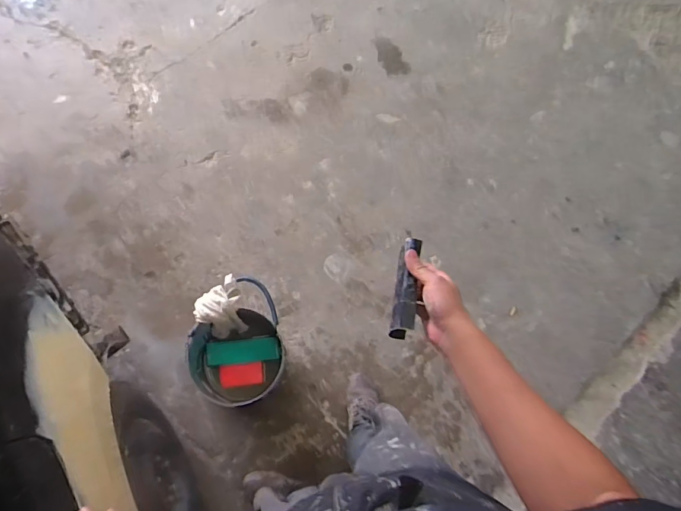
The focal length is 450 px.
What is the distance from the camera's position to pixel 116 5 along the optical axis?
77.47 inches

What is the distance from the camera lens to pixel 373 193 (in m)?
1.845

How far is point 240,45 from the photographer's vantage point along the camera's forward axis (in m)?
1.958

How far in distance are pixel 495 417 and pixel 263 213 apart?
134.1cm

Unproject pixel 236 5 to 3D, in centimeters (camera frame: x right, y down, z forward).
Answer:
(-47.7, -113.7, 201.6)

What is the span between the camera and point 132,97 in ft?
6.059

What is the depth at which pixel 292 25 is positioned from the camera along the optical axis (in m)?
2.034

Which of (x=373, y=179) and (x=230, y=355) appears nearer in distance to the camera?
(x=230, y=355)

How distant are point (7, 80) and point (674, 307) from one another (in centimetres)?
278.3

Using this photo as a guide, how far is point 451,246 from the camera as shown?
185.3cm

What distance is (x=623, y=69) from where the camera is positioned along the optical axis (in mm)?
2124

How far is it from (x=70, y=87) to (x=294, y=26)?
3.296ft

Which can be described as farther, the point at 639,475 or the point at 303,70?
the point at 303,70

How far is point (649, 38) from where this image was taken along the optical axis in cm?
210.2

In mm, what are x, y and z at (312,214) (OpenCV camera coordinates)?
(-116, -164, 1790)

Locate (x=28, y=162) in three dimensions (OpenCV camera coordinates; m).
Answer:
(-1.256, -0.375, 1.731)

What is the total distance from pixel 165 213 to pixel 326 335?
79.6 centimetres

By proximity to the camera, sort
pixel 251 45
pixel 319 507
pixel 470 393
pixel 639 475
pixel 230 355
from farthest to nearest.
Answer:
pixel 251 45, pixel 639 475, pixel 230 355, pixel 470 393, pixel 319 507

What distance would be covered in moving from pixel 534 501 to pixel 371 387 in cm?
116.8

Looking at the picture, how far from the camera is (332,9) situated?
2.071m

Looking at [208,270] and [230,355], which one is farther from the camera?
[208,270]

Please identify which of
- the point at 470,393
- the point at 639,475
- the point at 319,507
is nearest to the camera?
the point at 319,507

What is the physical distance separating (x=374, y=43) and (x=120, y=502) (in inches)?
78.62
